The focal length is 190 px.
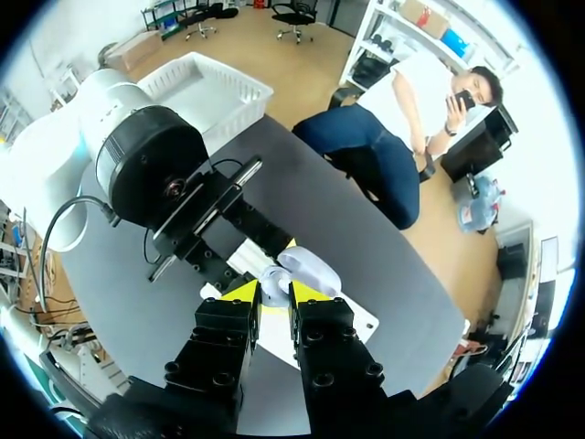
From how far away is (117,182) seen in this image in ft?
0.213

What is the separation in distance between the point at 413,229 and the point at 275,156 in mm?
1287

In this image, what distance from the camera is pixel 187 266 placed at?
30.0cm

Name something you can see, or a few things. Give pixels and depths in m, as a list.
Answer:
- case lid (313, 271): 0.116 m
- earbud (272, 275): 0.120 m

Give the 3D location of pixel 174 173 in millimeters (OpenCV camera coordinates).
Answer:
(-62, -23, 98)

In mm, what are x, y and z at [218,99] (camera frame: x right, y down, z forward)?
(-160, -291, 415)

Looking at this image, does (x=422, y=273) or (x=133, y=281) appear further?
(x=422, y=273)

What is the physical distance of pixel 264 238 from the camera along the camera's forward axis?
5.49 inches

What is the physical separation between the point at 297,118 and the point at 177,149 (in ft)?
4.767

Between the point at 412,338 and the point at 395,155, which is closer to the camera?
the point at 412,338

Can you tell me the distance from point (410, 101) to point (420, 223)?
953 mm

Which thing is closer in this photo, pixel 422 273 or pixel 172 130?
pixel 172 130

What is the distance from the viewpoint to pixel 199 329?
0.250 feet

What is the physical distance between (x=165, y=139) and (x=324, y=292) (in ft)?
0.422

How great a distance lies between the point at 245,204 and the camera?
0.474ft

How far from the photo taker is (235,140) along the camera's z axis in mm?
380

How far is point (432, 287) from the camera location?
0.332 metres

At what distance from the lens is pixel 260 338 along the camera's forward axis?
0.274 m
